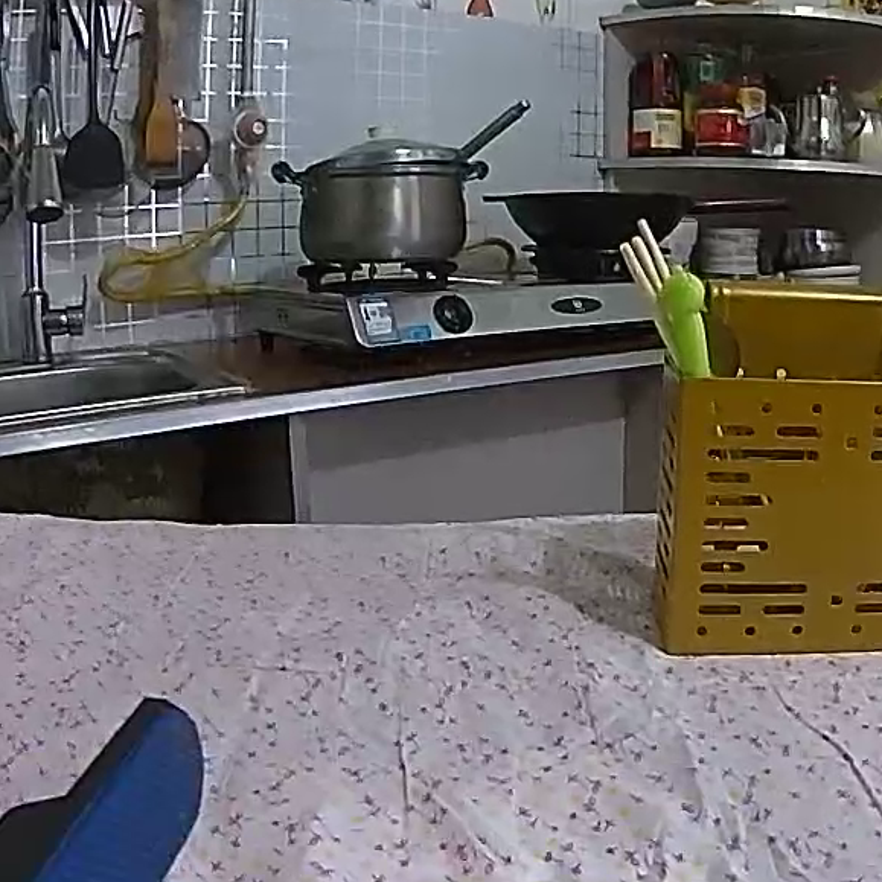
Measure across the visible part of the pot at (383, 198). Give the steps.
True size ≈ 17.7 cm
Opposite edges: (401, 141), (432, 262)
Size in pixels = √((432 − 401)² + (262 − 141)²) = 125 px
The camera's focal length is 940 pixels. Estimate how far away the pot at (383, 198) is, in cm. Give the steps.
Distance from the camera = focal length × true size ÷ size in pixels = 940 × 17.7 ÷ 125 = 133.1 cm
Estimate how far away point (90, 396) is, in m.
1.045
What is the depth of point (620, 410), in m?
1.434
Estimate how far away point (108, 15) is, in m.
1.217
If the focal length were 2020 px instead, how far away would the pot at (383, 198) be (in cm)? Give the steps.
Distance from the camera = focal length × true size ÷ size in pixels = 2020 × 17.7 ÷ 125 = 286.0 cm
